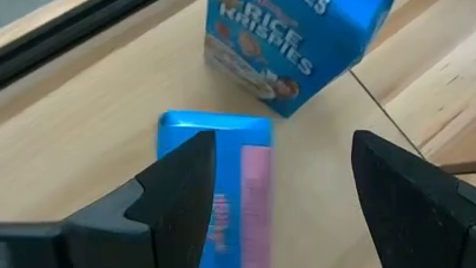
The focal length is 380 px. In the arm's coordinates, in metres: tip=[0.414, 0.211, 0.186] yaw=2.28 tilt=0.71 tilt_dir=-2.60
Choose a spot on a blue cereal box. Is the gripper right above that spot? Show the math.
Blue cereal box: at (301, 1)
Going straight down, the gripper lands at: (233, 194)
Gap right in the picture ≈ 0.012 m
Gap up in the picture ≈ 0.063 m
Picture right, in the arm's axes = (cos(yaw), sin(yaw)) = (cos(2.28), sin(2.28)) = (-0.651, 0.759)
Picture up, in the arm's axes = (-sin(yaw), cos(yaw)) = (-0.759, -0.651)
Move = gap right × picture right + gap up × picture up = 0.012 × (-0.651, 0.759) + 0.063 × (-0.759, -0.651) = (-0.056, -0.032) m
Goal = tip + move = (0.414, 0.211) + (-0.056, -0.032) = (0.358, 0.179) m
Distance to move = √((-0.056)² + (-0.032)²) = 0.064 m
Lined up (within 0.02 m)? 0.064 ≥ 0.02, so no
